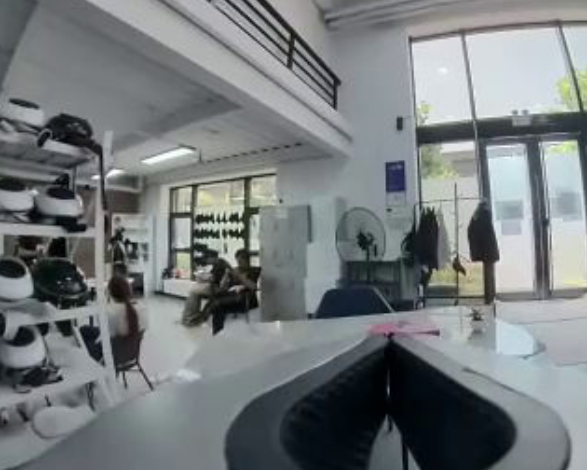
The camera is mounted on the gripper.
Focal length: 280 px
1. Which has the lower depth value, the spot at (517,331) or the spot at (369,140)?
spot at (517,331)
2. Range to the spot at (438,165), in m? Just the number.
3.92
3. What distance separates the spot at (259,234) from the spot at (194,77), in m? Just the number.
3.03
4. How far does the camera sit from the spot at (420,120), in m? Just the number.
4.04
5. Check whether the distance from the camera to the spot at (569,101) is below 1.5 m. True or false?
False.
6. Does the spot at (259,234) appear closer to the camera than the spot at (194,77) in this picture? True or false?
False.
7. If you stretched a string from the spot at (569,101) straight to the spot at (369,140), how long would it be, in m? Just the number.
3.42
